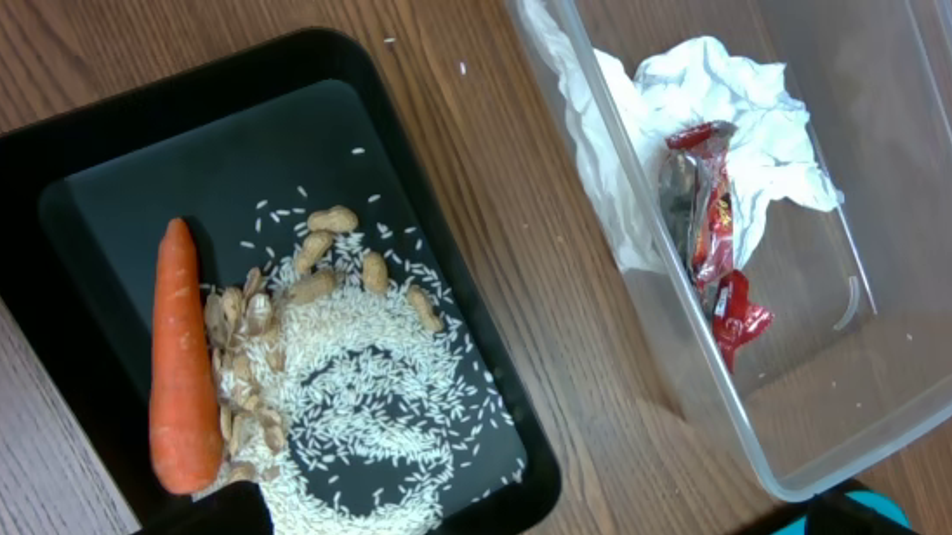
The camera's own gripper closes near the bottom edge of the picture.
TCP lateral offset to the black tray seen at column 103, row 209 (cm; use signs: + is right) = -21.6
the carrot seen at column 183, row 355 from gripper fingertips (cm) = 24.4
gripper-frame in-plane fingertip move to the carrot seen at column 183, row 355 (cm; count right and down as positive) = [-17.1, 6.4]
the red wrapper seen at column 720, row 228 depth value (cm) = 29.9
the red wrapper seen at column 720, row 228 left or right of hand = right
